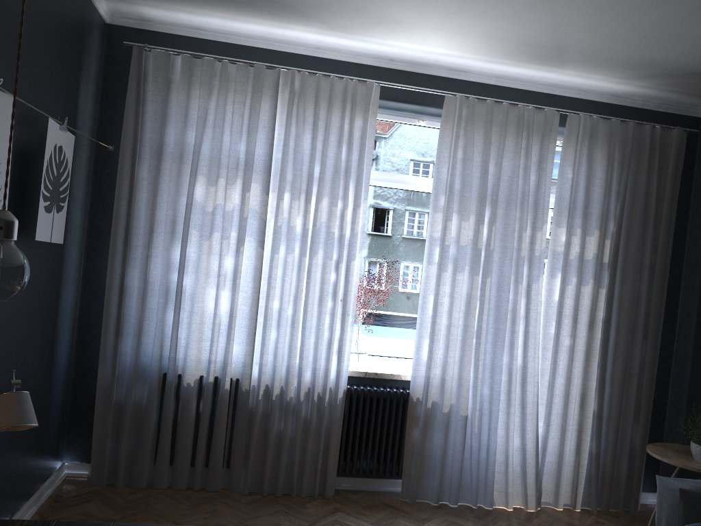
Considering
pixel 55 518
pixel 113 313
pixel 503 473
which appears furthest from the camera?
pixel 503 473

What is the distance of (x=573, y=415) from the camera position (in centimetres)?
428

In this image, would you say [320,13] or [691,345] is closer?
[320,13]

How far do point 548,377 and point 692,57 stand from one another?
2211mm

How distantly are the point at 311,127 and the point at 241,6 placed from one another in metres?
0.83

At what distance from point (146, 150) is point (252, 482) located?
2254 millimetres

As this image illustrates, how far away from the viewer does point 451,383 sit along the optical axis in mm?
4134

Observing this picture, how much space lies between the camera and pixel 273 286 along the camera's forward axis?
392 cm

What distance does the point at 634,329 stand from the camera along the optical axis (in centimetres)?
435

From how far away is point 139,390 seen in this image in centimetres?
389

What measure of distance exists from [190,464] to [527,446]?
89.4 inches

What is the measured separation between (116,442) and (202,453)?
549mm

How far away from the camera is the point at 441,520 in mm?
3872

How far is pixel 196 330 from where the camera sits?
389cm

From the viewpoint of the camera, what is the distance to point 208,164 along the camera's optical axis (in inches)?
153

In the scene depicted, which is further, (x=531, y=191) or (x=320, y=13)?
(x=531, y=191)

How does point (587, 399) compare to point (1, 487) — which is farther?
point (587, 399)

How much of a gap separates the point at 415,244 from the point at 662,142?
6.26ft

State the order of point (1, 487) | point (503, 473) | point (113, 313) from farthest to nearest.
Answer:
point (503, 473) > point (113, 313) > point (1, 487)

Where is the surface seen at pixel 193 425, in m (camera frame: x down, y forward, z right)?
(0.99, 3.93, -1.02)

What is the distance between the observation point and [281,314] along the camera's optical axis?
3938 mm

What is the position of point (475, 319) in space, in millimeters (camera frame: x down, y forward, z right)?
(319, 4135, 851)

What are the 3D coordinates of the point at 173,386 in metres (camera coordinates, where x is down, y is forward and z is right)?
(0.73, 3.88, -1.13)
